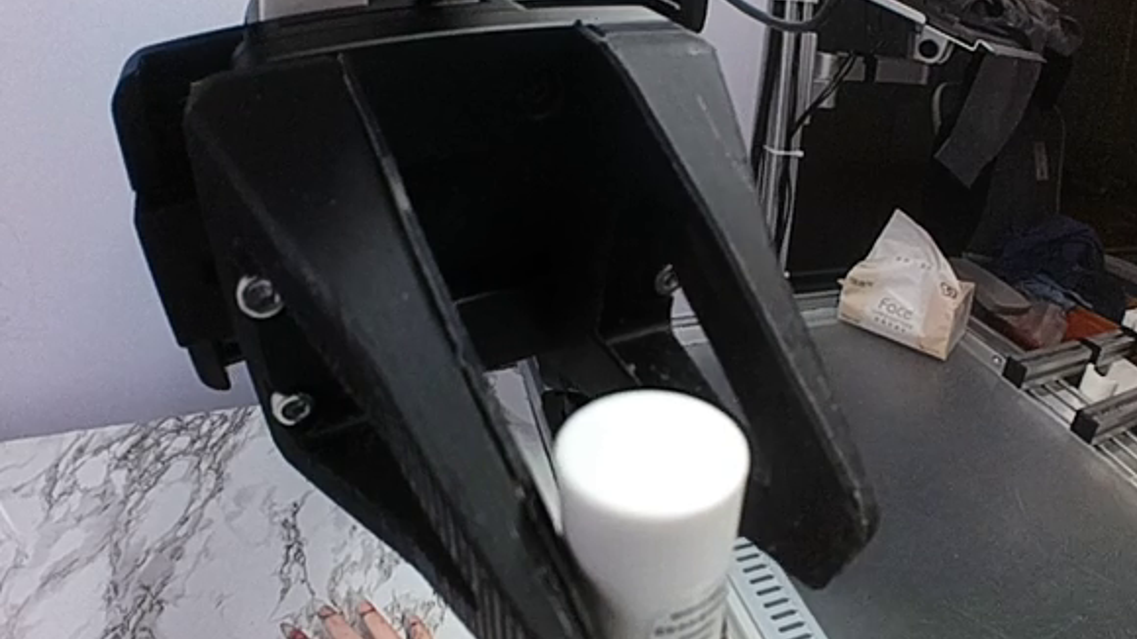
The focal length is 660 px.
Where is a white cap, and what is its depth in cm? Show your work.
Pixel: (651, 461)
Endpoints: (573, 551), (732, 551)
Apparent size = 732 − 573 = 159 px
True size ≈ 1.3 cm
Depth = focal length × true size ÷ apparent size = 660 × 1.3 ÷ 159 = 5.4 cm
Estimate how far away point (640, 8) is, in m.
0.112
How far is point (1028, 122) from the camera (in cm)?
129.9
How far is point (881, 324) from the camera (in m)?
0.717
